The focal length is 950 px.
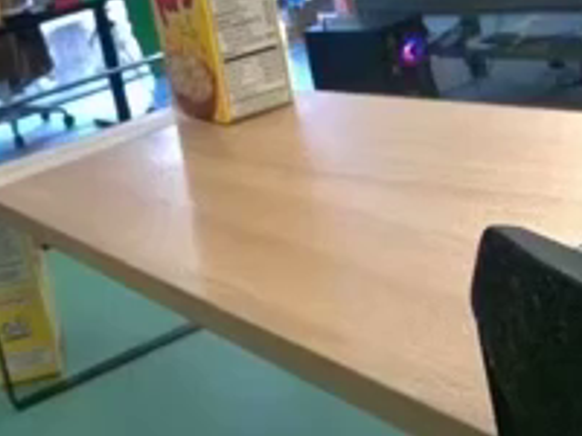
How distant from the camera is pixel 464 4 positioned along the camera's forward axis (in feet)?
12.172

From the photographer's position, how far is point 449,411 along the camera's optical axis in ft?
0.753

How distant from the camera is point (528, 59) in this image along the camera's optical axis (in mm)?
4230

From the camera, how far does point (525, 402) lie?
0.108 m

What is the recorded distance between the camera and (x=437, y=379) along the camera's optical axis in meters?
0.244

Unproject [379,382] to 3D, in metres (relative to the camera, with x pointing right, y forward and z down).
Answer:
(0.020, 0.248, 0.040)

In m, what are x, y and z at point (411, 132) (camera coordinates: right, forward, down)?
(0.052, 0.447, -0.039)

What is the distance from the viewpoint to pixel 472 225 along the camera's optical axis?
1.085 ft

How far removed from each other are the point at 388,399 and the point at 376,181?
6.18 inches

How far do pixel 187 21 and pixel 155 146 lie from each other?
0.071m

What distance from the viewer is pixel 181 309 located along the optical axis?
1.087 feet

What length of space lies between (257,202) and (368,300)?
11.4 cm

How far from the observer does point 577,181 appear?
1.155 ft

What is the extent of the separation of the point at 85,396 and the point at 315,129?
225 mm

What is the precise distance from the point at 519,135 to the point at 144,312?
342 mm

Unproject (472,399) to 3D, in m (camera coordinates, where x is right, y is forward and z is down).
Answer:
(0.039, 0.233, 0.040)

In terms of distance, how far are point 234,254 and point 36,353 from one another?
294 mm

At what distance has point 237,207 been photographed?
0.393m
